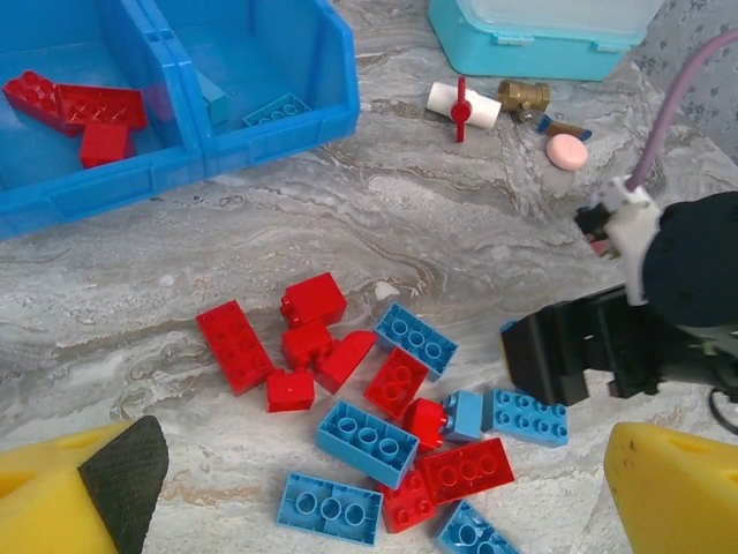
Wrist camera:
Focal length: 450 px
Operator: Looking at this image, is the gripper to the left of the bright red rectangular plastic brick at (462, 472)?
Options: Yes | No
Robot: Yes
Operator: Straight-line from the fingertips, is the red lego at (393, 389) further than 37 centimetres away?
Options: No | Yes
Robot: No
